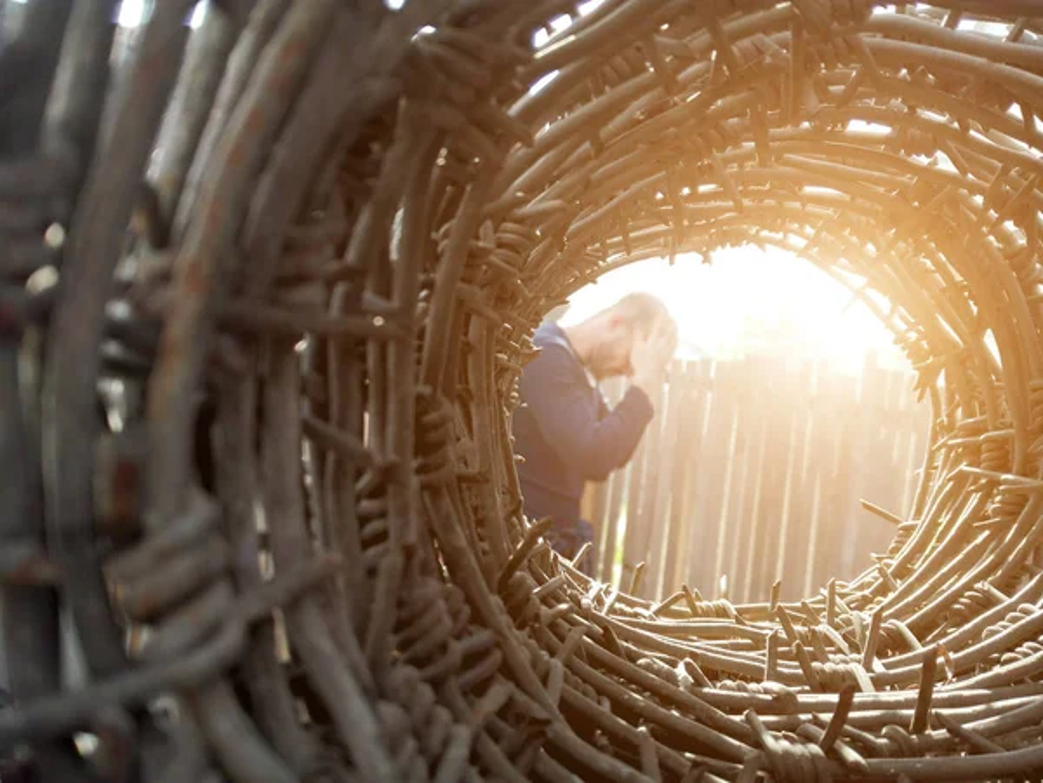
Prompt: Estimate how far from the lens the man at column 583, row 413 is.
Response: Somewhere near 134.0 in.

